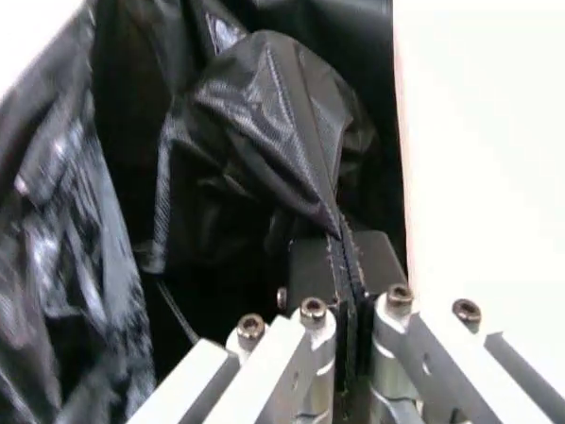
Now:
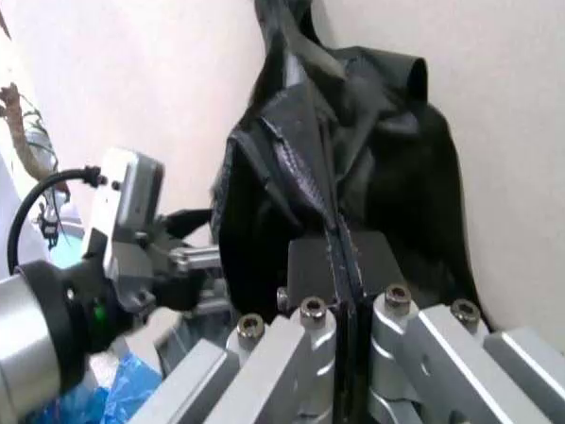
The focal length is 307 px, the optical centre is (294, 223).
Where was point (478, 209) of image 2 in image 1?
[411, 240]
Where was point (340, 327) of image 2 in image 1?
on the gripper
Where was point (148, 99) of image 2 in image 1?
out of view
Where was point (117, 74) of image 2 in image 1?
out of view
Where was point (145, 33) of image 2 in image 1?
out of view
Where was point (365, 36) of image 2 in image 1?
out of view
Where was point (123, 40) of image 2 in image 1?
out of view
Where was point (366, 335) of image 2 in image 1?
on the gripper
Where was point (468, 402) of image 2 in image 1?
on the gripper
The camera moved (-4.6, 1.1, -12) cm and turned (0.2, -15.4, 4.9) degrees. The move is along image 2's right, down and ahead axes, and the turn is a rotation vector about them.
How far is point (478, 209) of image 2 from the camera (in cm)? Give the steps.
In image 1: (411, 240)
Lens distortion: small
Corrected for the turn = (411, 240) rotated by (-0.2, 15.4, -4.9) degrees = (520, 228)
Shift in x = 520 - 478 = 42 px
Pixels from centre = 520 - 294 = 226 px
Depth = (focal length × move right - pixels from centre × move ahead) / shift = (307 × (-4.6) - 226 × (-12)) / 42 = (-1412.2 - (-2712)) / 42 = 1299.8 / 42 = 30.9 cm
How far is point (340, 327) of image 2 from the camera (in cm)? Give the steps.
In image 1: it moves with the camera, so can't triangulate
Depth ≈ 9.5 cm
